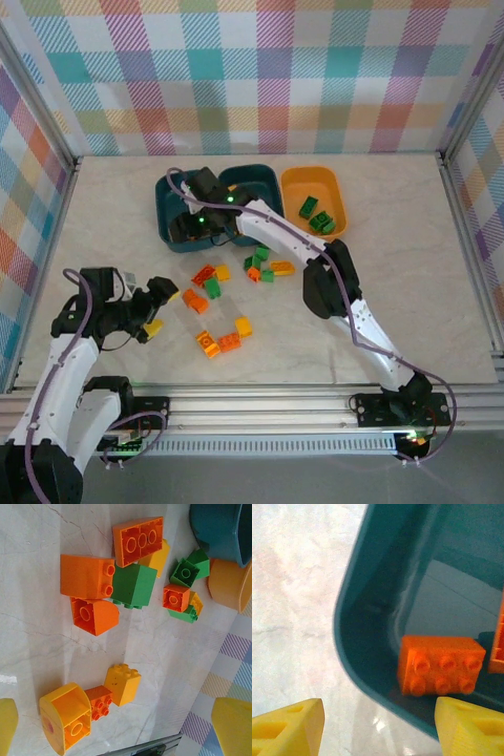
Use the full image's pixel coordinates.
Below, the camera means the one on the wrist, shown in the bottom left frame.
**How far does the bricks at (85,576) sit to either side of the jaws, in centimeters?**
left 2.1cm

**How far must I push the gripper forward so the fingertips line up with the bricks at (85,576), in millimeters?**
92mm

